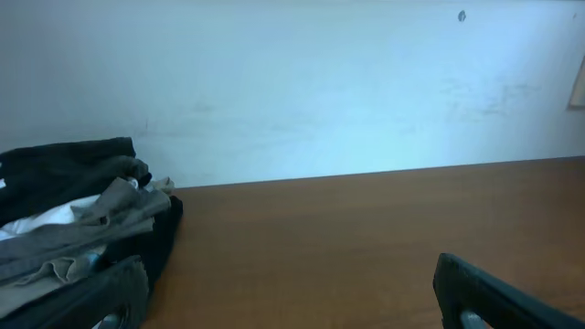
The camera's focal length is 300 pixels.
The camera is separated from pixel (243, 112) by 59.0 cm.
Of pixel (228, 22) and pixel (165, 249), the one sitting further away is pixel (228, 22).
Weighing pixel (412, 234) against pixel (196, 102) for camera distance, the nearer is pixel (412, 234).
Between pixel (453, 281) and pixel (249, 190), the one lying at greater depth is pixel (249, 190).
